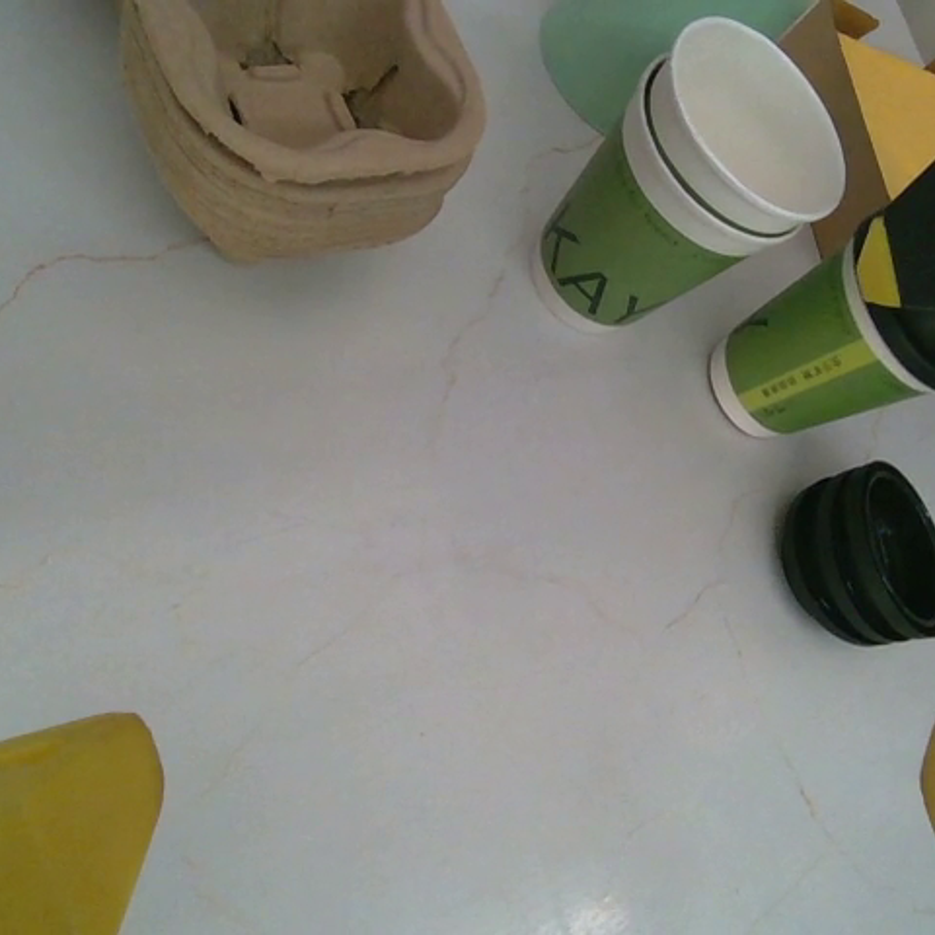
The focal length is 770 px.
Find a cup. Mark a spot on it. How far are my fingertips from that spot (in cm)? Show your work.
Where the fingertips would meet: pixel (539, 751), depth ≈ 9.4 cm
Cup: pixel (723, 156), depth ≈ 28.5 cm
Ahead = object depth − fingertip depth = 28.5 − 9.4 = 19.1 cm
Right of the fingertips ≈ 7.2 cm
Down from the fingertips ≈ -15.1 cm
Total distance = √(ahead² + right² + down²) = √(19.1² + 7.2² + (-15.1)²) = 25.4 cm
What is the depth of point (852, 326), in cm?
31.9
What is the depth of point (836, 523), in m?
0.368
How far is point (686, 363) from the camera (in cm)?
41.1
